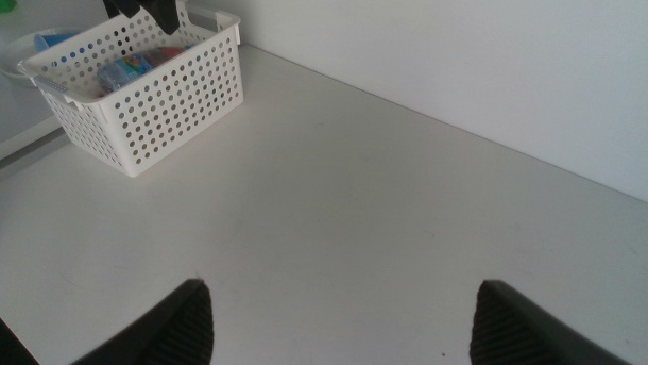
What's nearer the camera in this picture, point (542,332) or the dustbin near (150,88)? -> Point (542,332), I think.
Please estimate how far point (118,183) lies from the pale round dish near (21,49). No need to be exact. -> About 0.45 metres apart.
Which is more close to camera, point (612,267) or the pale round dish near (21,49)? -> Point (612,267), I think.
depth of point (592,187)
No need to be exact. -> Point (592,187) sits about 0.65 metres away.
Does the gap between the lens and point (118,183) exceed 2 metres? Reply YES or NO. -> NO
